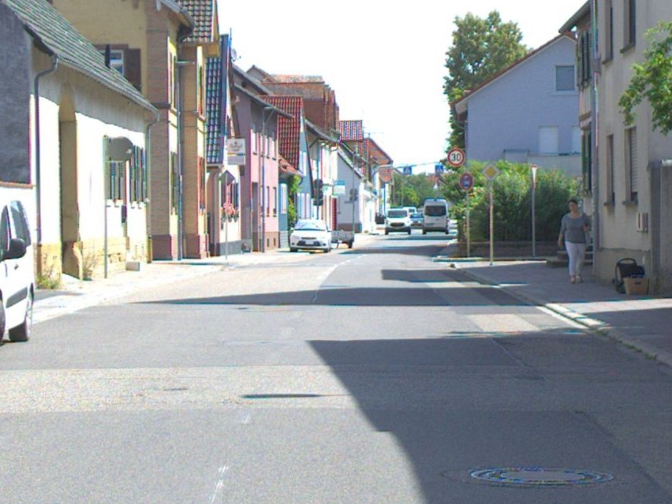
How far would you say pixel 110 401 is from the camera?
20307 mm

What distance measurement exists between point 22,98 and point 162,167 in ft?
78.1

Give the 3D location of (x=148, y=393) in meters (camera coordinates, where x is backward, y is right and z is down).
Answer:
(-21.12, -1.47, 1.10)

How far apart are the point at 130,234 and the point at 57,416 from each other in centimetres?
4277

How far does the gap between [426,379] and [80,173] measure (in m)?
32.3

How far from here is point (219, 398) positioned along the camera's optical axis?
797 inches

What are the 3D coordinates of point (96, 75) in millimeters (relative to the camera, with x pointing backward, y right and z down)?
(-57208, -5083, -3721)

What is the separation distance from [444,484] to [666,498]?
1216 millimetres

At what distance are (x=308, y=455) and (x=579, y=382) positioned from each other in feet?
22.0

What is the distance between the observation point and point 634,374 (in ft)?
76.1

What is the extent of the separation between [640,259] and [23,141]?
11.6 meters

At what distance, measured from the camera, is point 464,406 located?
19833 millimetres

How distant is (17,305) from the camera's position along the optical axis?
2818 cm

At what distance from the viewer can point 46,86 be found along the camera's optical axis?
164 ft

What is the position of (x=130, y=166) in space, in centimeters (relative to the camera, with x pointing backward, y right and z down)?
(-6415, -489, -202)

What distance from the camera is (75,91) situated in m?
53.0

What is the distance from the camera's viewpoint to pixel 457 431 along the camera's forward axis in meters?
17.7

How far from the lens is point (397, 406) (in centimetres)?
1950
